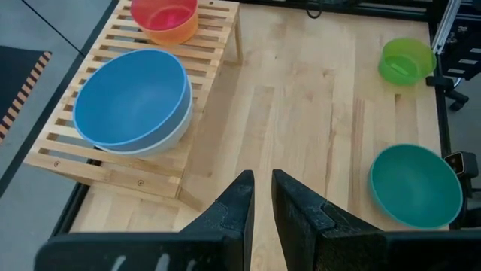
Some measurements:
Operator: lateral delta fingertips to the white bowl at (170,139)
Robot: left 10.1 centimetres
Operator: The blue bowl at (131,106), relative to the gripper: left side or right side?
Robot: left
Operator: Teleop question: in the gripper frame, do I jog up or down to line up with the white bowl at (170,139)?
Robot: down
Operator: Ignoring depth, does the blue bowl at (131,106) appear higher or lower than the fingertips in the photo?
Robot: higher
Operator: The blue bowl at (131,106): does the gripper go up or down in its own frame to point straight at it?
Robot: down
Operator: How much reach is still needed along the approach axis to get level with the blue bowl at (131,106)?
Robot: 25.5 centimetres
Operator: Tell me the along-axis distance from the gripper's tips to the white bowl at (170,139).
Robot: 19.3 centimetres
